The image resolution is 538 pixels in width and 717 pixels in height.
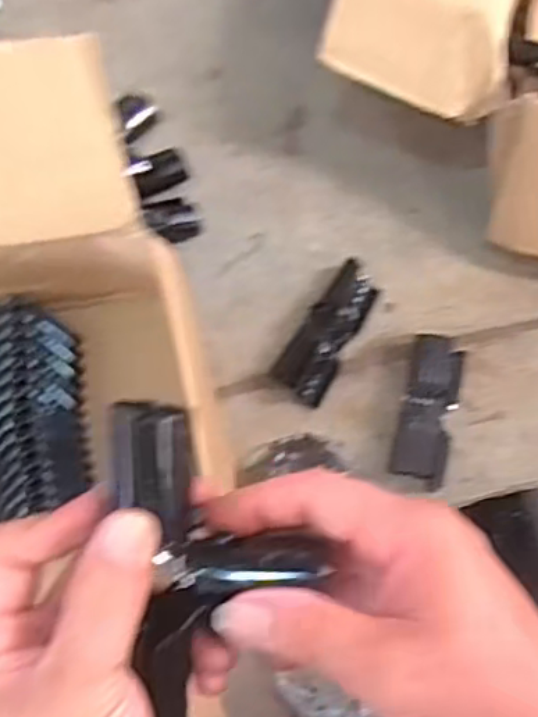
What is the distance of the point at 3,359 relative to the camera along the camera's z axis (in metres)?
0.748

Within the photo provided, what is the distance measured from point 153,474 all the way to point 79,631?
0.061m

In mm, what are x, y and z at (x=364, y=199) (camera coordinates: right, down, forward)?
(97, -148, 828)

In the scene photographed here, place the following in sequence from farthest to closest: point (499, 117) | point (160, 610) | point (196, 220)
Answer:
point (196, 220), point (499, 117), point (160, 610)

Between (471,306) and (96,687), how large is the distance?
23.54 inches

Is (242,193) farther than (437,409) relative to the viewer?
Yes

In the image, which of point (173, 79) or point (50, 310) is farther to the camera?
point (173, 79)

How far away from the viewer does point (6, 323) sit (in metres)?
0.756

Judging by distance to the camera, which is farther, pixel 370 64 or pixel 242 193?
pixel 242 193

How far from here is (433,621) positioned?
10.27 inches

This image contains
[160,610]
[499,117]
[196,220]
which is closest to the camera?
[160,610]

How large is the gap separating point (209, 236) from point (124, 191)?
0.467ft

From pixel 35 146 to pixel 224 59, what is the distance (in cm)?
28.5

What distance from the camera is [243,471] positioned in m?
0.732

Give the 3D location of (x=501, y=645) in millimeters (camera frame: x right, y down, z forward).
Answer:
(78, 98, 257)

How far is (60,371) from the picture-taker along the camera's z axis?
2.499 ft

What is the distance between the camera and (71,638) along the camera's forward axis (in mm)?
281

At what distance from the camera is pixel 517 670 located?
0.255m

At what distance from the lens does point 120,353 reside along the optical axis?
2.599 feet

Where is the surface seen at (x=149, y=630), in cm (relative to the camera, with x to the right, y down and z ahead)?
(-4.4, 10.1, 29.6)

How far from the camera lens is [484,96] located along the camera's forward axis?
0.737 metres

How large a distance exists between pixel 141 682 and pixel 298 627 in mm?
63

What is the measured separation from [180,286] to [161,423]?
0.382 metres
